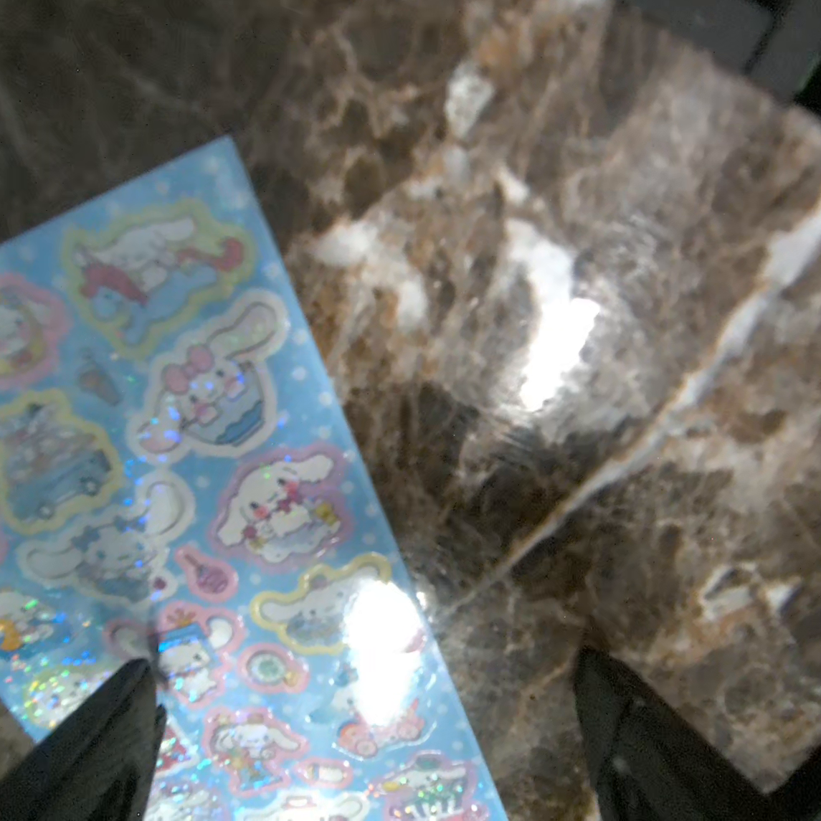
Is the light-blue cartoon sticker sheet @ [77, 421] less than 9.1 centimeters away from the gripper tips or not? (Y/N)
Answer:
Y.
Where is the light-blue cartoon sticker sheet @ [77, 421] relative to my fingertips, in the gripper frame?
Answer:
4.8 centimeters left / 5.0 centimeters up / 0.7 centimeters forward.
